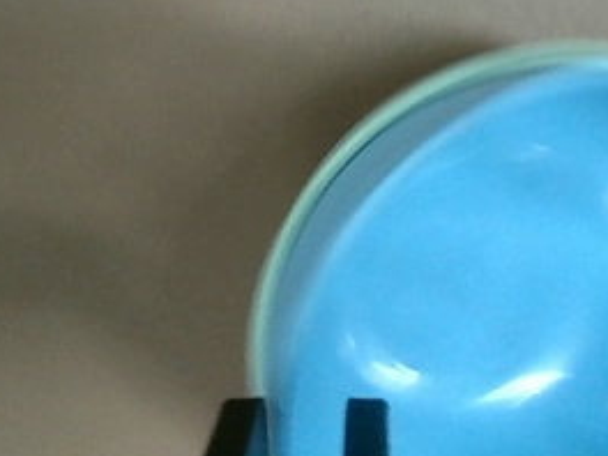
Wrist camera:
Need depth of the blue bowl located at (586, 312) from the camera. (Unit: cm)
Around 23.9 centimetres.

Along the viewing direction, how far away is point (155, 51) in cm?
Around 22.9 centimetres.

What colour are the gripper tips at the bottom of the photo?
The gripper tips are black.

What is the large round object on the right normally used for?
It is normally used for holding or serving food.

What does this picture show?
A blurry close-up shows a shiny, round dish with a pale rim on a plain surface, with two dark gripper tips at the bottom edge.

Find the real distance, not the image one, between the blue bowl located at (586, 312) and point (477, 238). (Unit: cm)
Around 3.7 centimetres.

